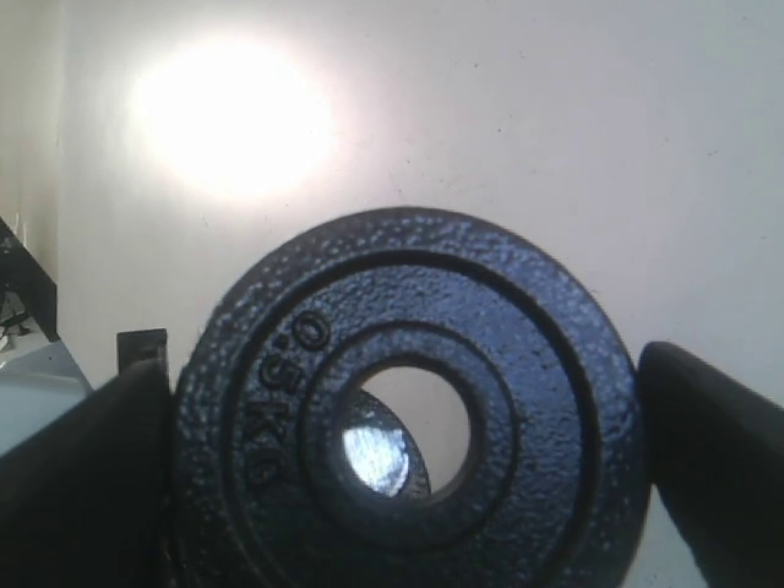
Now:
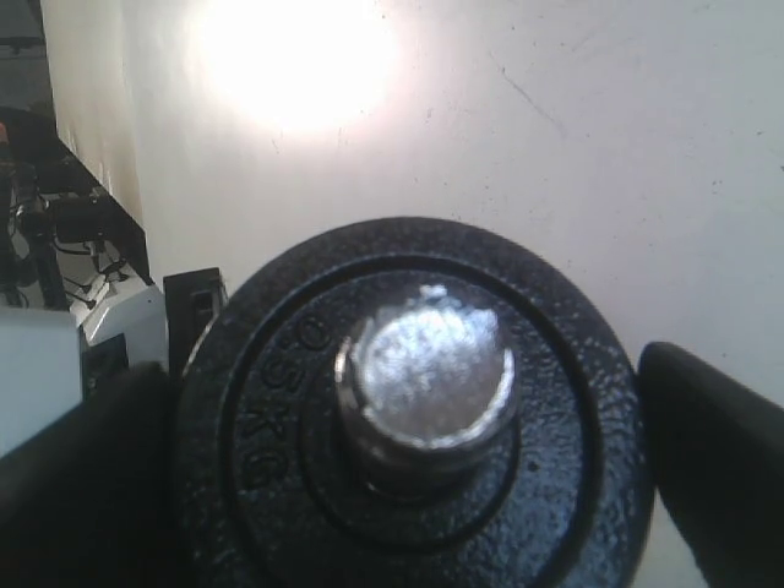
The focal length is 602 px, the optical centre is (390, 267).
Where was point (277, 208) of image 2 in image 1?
[199, 279]
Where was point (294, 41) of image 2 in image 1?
[232, 135]
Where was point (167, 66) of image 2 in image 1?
[104, 134]
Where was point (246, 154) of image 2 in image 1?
[175, 226]
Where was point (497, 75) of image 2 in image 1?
[396, 194]
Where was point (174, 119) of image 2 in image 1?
[105, 184]
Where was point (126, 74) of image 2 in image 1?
[60, 134]
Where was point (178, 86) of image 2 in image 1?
[113, 154]
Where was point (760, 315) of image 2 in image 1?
hidden
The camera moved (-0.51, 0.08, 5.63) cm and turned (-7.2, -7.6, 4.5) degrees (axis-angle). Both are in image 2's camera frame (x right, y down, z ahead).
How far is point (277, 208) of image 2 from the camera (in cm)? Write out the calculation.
Match in image 1: (199, 279)
Lens distortion: small
Without the rotation = (199, 279) rotated by (7.2, 7.6, -4.5) degrees = (282, 215)
Disparity in y = 215 - 208 = 7 px, too small to triangulate
Depth ≈ 49.0 cm
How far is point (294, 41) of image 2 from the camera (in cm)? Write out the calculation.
Match in image 1: (232, 135)
Lens distortion: small
Without the rotation = (232, 135) rotated by (7.2, 7.6, -4.5) degrees = (298, 68)
Disparity in y = 68 - 41 = 27 px
Pixels from centre = 68 - 267 = -199 px
Depth = (focal length × move down - pixels from centre × move ahead) / disparity = (602 × 0.08 - (-199) × 5.63) / 27 = (48.16 - (-1120.37)) / 27 = 1168.53 / 27 = 43.3 cm
